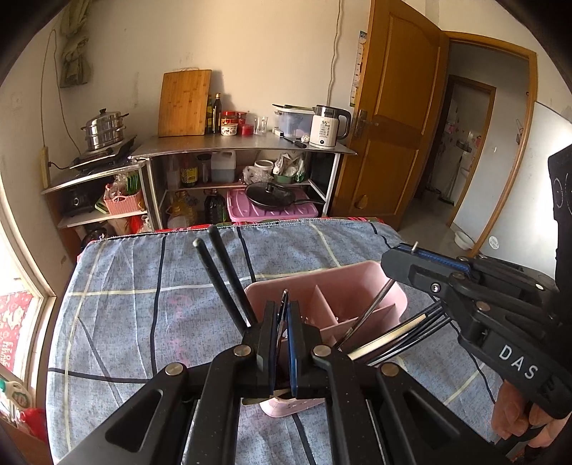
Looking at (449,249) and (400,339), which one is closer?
(400,339)

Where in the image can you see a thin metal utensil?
(371, 306)

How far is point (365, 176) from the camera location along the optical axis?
136.4 centimetres

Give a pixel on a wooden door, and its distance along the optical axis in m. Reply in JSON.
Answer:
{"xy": [393, 118], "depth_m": 1.108}

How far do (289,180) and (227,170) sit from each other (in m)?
0.410

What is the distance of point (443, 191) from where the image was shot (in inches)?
114.12

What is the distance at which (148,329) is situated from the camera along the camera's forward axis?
0.840 ft

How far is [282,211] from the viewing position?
1.270 meters

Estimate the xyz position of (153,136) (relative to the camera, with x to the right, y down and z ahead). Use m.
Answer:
(-0.830, -0.729, 1.088)

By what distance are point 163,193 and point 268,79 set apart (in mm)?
977

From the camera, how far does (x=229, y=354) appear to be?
0.248 feet

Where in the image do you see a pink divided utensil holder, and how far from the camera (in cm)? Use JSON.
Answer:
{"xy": [361, 286], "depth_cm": 22.6}

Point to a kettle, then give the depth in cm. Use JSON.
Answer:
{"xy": [327, 127], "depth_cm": 98.6}

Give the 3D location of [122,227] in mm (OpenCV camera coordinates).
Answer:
(-1063, -154, 1165)

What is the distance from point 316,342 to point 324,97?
163.1 cm

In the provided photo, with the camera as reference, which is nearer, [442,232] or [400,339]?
[400,339]

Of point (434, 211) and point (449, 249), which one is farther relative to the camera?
point (434, 211)

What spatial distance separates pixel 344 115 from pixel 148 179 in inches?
41.38

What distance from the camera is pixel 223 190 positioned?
140.8cm

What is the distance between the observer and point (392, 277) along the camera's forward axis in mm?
118

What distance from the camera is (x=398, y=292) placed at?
0.196m

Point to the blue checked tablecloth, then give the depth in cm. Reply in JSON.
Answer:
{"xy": [142, 286], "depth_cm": 31.2}
